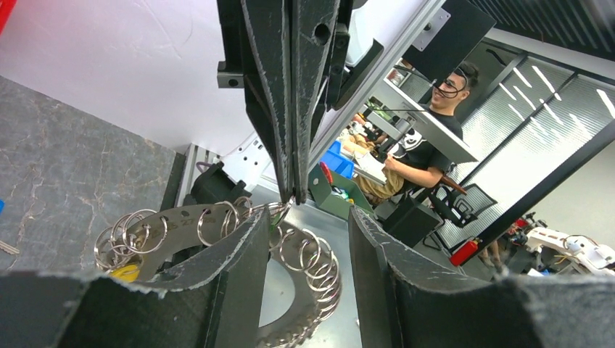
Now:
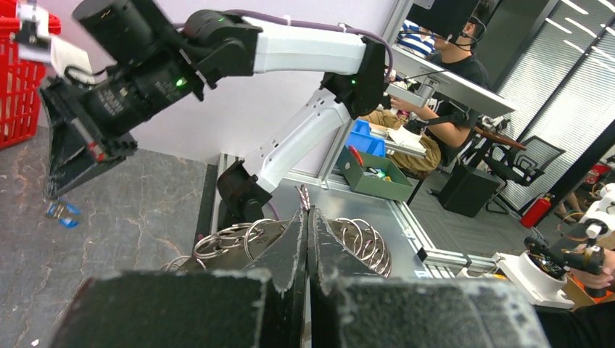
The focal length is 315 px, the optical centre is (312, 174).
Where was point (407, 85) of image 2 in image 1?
[387, 116]
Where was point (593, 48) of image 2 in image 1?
[531, 118]
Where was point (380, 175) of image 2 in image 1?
[344, 196]
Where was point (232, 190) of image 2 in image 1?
[206, 190]
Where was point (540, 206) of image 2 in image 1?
[469, 248]
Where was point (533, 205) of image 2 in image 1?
[463, 246]
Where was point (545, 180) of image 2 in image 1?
[476, 225]
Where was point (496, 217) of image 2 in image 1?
[430, 252]
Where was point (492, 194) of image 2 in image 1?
[430, 230]
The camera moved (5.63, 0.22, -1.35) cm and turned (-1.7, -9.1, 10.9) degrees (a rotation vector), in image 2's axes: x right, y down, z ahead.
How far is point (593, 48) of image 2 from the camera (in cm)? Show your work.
In image 1: (531, 118)
Lens distortion: small
With the camera's turn undone = (531, 118) rotated by (1.7, 9.1, -10.9) degrees = (599, 48)
Shift in x = 599 - 593 = 6 px, too small to triangulate
Depth: about 345.9 cm
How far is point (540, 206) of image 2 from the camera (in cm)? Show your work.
In image 1: (469, 248)
Lens distortion: small
With the camera's turn undone = (469, 248) rotated by (1.7, 9.1, -10.9) degrees = (548, 206)
Shift in x = 548 - 540 = 8 px, too small to triangulate
Depth: about 358.2 cm
